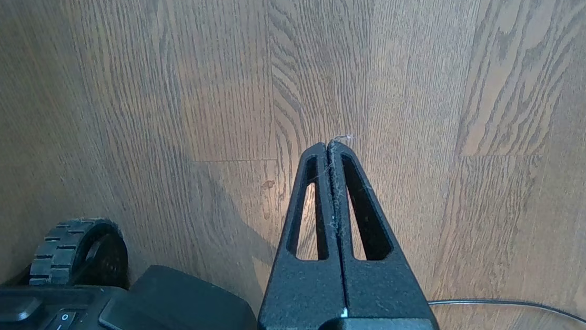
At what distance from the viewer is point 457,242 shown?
516 millimetres

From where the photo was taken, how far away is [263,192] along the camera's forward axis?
0.503 m

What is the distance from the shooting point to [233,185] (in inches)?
19.75

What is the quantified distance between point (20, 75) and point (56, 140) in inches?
3.66

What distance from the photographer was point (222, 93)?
17.68 inches

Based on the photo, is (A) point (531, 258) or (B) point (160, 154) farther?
(A) point (531, 258)

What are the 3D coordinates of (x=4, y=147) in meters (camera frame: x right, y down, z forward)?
(-0.416, -0.025, 0.494)

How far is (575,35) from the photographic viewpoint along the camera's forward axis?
0.401 m

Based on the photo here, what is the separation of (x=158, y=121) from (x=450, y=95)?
1.282ft

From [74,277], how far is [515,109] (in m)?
0.604

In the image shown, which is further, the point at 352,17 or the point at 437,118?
the point at 437,118

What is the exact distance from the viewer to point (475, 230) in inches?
19.93

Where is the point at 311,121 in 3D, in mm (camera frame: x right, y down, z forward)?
(24, -58, 457)

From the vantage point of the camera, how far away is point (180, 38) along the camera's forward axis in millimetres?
423

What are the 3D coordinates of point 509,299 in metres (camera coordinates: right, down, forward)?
(0.364, 0.227, 0.558)

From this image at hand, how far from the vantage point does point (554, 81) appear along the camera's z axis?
421 mm

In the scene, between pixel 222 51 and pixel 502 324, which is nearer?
pixel 222 51

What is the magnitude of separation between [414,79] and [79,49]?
427 mm

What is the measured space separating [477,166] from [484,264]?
17.6 cm

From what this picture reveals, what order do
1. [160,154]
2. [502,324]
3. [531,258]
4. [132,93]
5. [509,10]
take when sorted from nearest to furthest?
[509,10], [132,93], [160,154], [531,258], [502,324]

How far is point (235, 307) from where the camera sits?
53.7 centimetres

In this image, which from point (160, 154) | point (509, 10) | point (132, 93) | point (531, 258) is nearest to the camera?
point (509, 10)

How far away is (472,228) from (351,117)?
0.256 m
